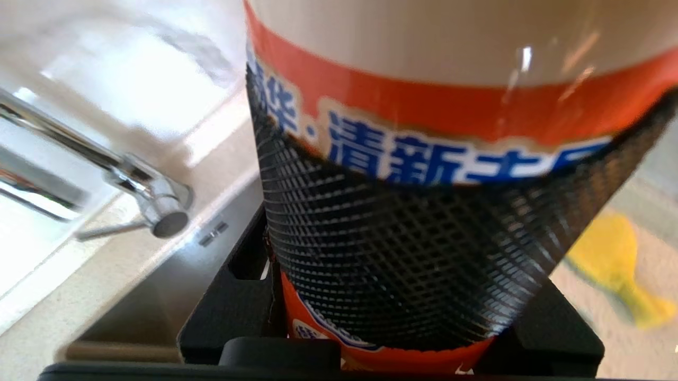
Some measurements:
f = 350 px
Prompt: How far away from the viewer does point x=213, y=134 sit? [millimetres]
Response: 513 mm

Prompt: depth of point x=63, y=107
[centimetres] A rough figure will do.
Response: 37 cm

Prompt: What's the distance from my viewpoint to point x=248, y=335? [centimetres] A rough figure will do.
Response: 8 cm

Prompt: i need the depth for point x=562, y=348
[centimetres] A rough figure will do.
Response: 7 cm

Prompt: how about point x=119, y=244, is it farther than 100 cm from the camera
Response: no

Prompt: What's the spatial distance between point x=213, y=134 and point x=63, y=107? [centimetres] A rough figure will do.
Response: 18 cm

